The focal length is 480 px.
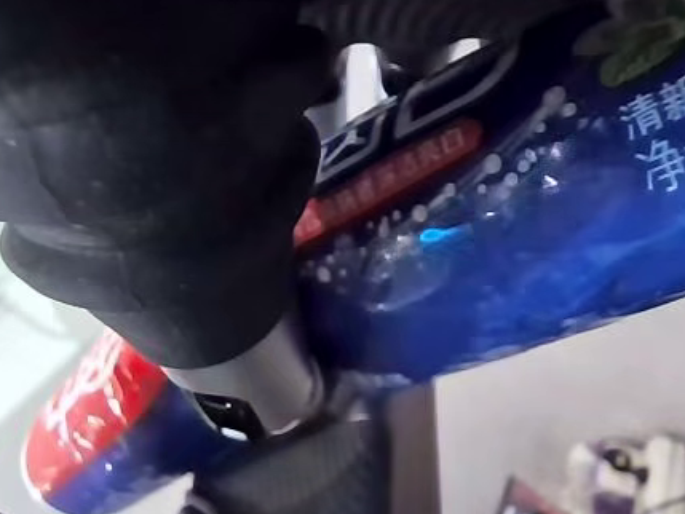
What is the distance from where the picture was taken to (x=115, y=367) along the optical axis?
12.4 centimetres

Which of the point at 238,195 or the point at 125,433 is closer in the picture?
the point at 238,195

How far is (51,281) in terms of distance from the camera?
2.90 inches

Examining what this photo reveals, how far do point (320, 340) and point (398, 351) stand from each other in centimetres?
1.8

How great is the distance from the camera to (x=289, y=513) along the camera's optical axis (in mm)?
192

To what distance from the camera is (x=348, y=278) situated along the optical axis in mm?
101

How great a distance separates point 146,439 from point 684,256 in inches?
5.04

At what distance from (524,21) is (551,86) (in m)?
0.012

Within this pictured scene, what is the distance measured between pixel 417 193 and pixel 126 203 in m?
0.053

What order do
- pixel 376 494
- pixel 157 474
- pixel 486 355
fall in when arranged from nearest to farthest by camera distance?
pixel 486 355 → pixel 157 474 → pixel 376 494

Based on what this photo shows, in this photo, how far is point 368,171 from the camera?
9.9 centimetres

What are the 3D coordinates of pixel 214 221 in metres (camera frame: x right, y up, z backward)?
(-0.018, 0.005, -0.069)

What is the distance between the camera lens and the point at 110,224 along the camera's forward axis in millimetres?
65

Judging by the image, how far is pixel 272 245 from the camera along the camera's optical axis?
7.9cm

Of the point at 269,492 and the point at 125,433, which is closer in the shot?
the point at 125,433

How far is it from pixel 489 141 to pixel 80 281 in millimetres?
71

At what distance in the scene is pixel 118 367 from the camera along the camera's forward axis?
0.404 feet

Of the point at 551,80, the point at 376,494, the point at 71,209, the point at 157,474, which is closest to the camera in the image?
the point at 71,209

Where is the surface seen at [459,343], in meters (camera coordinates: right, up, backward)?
(0.024, -0.017, -0.099)

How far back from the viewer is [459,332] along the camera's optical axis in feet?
0.321

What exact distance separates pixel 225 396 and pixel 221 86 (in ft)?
0.215

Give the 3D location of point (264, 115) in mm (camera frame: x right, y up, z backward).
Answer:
(-10, 19, -65)

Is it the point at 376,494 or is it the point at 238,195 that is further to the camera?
the point at 376,494
